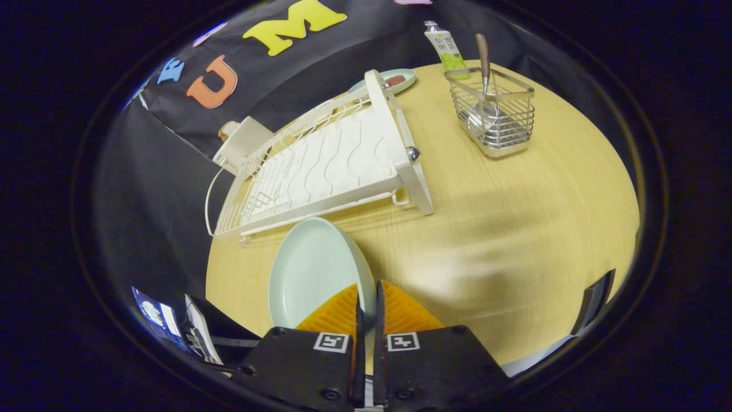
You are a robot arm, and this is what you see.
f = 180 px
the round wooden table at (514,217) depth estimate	6 in.
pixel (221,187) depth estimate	29 in.
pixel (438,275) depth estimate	6 in.
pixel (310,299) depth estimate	8 in.
